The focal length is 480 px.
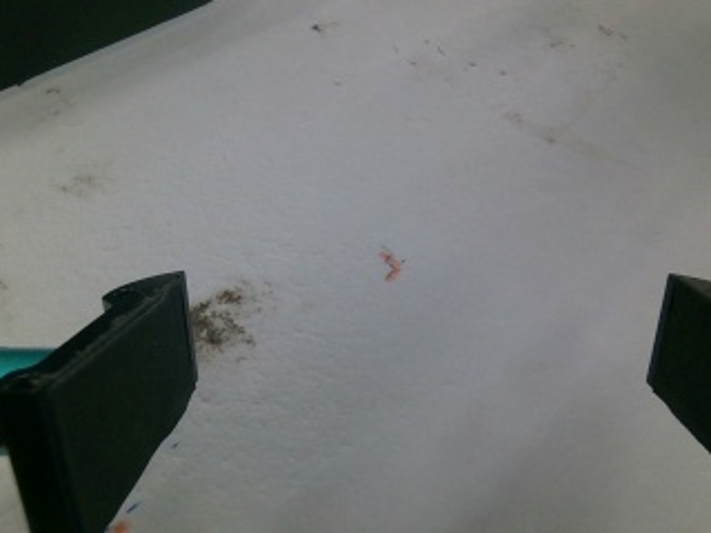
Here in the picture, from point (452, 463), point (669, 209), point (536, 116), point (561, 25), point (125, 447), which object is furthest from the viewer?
point (561, 25)

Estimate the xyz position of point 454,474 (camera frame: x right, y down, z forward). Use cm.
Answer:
(2.5, 5.2, 12.0)

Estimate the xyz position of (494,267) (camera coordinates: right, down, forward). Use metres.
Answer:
(0.045, 0.000, 0.155)

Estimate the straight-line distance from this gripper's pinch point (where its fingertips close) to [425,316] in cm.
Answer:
3.3

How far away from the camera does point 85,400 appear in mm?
62

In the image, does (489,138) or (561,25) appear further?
(561,25)

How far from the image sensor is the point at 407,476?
0.390 ft

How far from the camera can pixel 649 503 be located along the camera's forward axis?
0.385ft

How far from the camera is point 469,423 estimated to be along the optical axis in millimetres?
127

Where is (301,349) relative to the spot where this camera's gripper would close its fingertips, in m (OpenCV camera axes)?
(-0.029, 0.016, 0.023)

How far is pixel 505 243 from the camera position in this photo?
6.34 inches

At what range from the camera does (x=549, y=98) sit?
0.681 ft

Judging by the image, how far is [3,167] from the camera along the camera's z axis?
0.170 m

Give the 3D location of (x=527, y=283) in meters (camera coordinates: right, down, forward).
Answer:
(0.055, 0.005, 0.153)

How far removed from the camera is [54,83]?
7.74 inches

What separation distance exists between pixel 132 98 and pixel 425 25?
14.1 centimetres

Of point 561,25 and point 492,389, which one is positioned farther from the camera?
point 561,25

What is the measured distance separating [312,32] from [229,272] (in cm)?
13.8

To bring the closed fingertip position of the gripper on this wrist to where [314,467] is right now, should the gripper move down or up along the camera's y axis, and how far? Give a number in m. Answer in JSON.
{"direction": "down", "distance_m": 0.042}

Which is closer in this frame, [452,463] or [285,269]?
[452,463]

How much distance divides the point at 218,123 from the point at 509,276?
0.403ft

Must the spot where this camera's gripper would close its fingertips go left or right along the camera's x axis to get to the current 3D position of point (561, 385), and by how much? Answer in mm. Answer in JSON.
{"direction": "right", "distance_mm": 44}

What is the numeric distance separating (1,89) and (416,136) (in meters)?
0.163

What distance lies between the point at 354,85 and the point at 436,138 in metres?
0.045

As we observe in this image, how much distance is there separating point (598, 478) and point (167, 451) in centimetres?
10.9

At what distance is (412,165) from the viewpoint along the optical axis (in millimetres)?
180

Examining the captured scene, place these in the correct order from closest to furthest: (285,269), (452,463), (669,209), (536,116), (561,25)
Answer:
1. (452,463)
2. (285,269)
3. (669,209)
4. (536,116)
5. (561,25)
